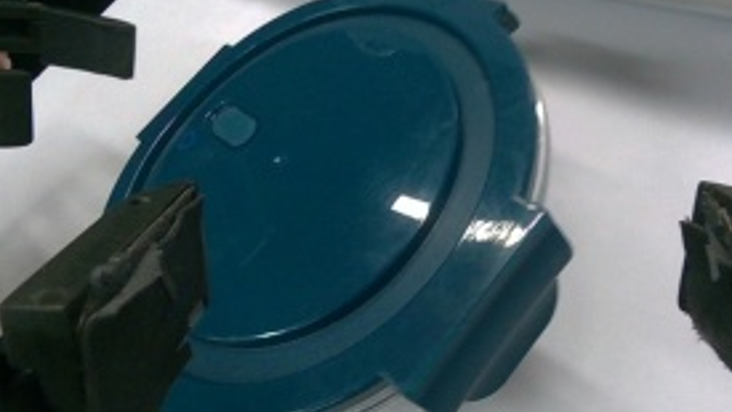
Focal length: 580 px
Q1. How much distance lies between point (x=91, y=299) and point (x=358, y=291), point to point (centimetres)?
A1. Point (x=91, y=299) and point (x=358, y=291) sit about 7.4 cm from each other.

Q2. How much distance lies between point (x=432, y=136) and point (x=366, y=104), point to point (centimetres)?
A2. Point (x=432, y=136) and point (x=366, y=104) sit about 2.7 cm from each other.

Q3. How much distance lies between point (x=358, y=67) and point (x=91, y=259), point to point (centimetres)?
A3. Point (x=358, y=67) and point (x=91, y=259) sit about 11.9 cm from each other.

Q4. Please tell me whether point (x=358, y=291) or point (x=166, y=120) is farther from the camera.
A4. Between point (x=358, y=291) and point (x=166, y=120), the object deeper in the scene is point (x=166, y=120).

